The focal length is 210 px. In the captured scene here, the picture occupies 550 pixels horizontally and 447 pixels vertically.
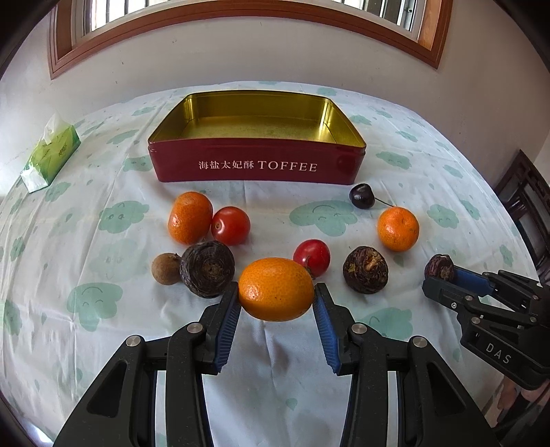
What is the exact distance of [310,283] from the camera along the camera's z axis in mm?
109

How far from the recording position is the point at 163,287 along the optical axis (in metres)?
0.143

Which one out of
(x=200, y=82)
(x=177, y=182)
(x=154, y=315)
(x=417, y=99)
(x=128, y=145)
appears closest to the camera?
(x=154, y=315)

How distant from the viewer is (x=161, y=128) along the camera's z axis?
195 mm

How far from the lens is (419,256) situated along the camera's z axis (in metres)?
0.181

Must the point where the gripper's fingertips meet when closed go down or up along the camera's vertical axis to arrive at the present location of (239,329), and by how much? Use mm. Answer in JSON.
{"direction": "down", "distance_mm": 31}

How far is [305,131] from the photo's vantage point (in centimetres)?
30.5

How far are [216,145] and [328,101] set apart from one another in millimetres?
224

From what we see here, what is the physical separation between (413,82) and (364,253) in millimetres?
900

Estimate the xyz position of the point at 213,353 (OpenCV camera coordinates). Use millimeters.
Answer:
(-23, 43, 65)

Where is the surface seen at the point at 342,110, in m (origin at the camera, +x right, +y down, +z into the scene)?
(0.148, -0.274, 0.400)

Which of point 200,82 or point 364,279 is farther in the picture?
point 200,82

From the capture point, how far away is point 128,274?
14.4cm

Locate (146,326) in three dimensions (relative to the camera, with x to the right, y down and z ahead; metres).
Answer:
(-0.095, 0.069, 0.122)

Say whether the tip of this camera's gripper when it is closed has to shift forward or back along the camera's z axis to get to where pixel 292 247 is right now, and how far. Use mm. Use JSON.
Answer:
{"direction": "forward", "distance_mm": 45}

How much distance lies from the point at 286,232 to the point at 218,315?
4.42 inches

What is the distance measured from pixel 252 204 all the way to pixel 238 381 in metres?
0.153

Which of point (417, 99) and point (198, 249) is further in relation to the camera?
point (417, 99)

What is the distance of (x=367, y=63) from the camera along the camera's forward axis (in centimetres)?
52.2

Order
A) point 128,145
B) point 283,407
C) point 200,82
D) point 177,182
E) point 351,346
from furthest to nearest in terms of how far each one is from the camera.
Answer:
point 200,82
point 128,145
point 177,182
point 283,407
point 351,346

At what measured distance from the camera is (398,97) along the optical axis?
2.054 ft

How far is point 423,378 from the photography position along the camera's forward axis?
1.71 inches

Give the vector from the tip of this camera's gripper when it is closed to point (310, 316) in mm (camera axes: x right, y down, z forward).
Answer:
(24, 25, 11)

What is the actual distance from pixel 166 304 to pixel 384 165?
32.0 centimetres

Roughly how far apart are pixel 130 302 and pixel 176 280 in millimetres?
47

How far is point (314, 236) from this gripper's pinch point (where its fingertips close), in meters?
0.071
